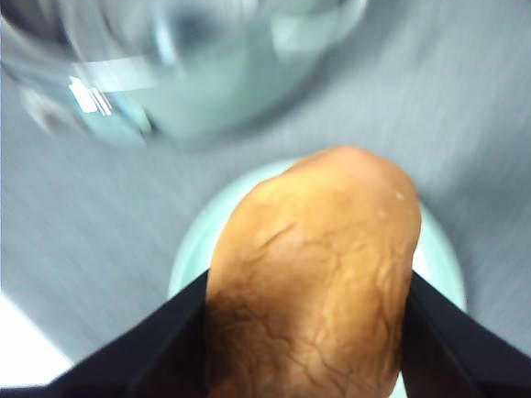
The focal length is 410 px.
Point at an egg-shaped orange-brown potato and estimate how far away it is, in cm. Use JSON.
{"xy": [310, 271], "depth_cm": 8.7}
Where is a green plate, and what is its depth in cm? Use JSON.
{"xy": [435, 259], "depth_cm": 29.5}
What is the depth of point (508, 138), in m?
0.331
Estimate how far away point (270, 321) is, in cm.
8.4
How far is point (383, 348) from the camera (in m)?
0.089
